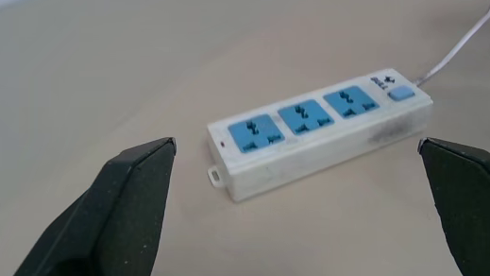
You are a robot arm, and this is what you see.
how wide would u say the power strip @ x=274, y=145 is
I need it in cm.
roughly 6 centimetres
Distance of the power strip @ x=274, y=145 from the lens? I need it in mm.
Depth: 260 millimetres.
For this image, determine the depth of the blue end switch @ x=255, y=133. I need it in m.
Estimated at 0.27 metres.
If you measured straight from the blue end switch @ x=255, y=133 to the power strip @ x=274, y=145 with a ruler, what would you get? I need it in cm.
The distance is about 2 centimetres.
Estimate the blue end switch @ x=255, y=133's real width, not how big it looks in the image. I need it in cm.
Around 3 centimetres across.
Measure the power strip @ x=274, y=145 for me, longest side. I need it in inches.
Looks like 7 inches.
